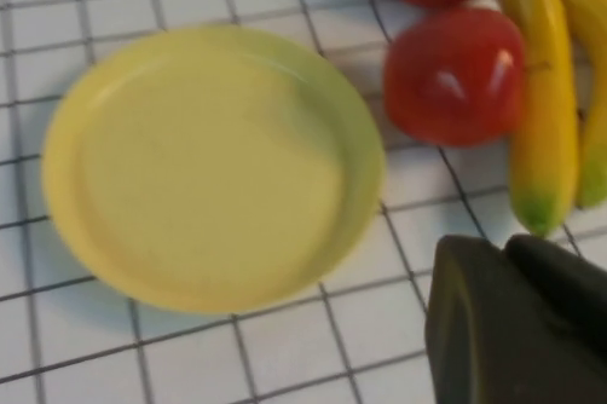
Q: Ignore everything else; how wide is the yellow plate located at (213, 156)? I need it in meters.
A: approx. 0.190 m
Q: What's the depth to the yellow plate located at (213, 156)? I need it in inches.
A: approx. 16.7 in
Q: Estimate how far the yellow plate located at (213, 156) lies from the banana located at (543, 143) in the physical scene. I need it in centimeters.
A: approx. 17.8 cm
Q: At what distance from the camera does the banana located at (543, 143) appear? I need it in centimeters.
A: approx. 38.7 cm
